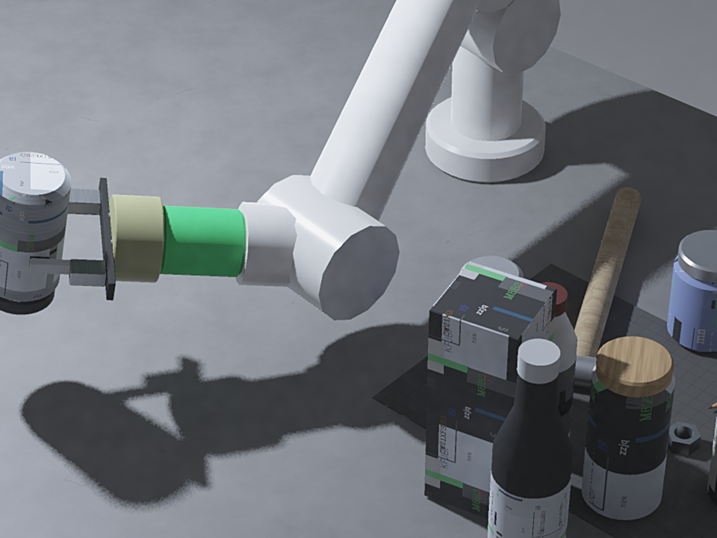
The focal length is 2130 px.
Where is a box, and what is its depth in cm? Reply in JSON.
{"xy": [476, 376], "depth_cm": 163.3}
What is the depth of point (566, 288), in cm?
195.7
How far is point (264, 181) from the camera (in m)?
2.10
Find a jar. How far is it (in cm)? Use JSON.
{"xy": [30, 228], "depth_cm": 171.3}
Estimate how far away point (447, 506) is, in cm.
173.0
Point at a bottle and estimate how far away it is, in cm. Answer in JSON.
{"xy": [532, 453], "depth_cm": 155.2}
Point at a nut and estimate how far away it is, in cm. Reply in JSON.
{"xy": [686, 433], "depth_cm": 178.9}
